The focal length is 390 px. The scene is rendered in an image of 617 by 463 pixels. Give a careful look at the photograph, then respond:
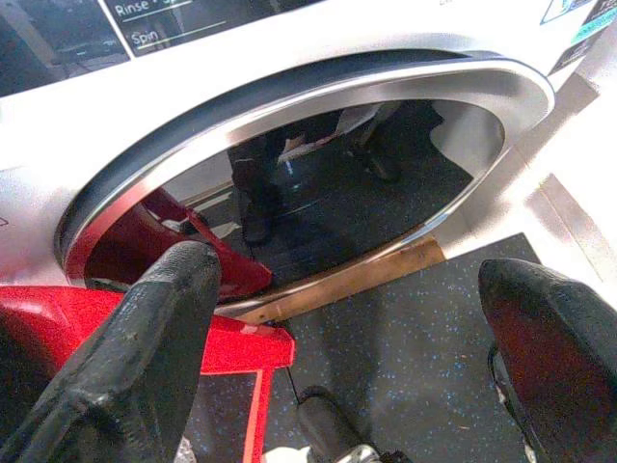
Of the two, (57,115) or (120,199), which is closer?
(57,115)

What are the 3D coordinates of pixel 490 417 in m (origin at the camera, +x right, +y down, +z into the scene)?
(0.279, 0.294, 0.601)

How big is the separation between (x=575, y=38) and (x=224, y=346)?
0.403m

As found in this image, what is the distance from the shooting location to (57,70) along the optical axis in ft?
0.517

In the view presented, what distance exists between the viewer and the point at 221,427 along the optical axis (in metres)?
0.621

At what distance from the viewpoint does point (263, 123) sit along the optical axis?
0.684 feet

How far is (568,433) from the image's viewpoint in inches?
2.69

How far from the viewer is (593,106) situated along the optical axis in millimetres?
431

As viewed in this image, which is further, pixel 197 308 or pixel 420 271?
pixel 420 271

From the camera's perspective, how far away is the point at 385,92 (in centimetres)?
21.8

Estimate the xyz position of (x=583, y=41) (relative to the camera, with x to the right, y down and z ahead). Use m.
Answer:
(0.207, -0.142, 0.294)

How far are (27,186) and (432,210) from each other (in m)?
0.537

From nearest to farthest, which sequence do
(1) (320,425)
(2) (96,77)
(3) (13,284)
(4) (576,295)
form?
(4) (576,295) → (2) (96,77) → (3) (13,284) → (1) (320,425)

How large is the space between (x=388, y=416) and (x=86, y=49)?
626 mm

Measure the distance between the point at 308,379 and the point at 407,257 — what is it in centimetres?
28.0

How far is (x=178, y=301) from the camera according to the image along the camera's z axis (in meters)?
0.070

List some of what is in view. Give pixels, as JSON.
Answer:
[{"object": "red stand", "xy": [241, 351]}]

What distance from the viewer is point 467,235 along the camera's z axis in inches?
32.14
